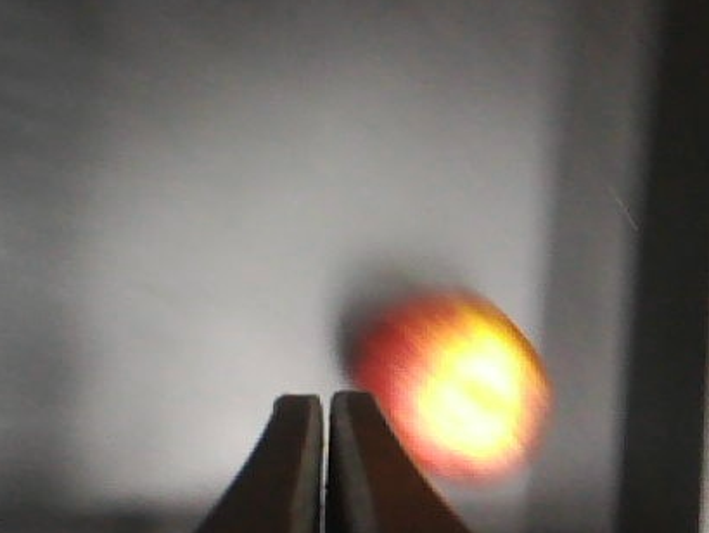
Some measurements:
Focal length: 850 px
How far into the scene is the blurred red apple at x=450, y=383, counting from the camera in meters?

About 0.317 meters.

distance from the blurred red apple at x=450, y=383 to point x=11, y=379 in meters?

About 0.184 meters.

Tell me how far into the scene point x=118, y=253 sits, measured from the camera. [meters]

About 0.366 meters.

